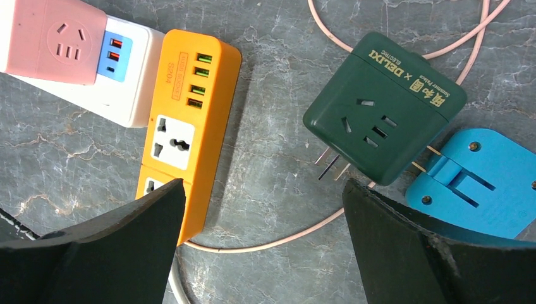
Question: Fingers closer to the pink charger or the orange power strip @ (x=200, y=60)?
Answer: The orange power strip.

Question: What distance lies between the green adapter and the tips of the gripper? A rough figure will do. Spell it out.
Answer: Seven centimetres.

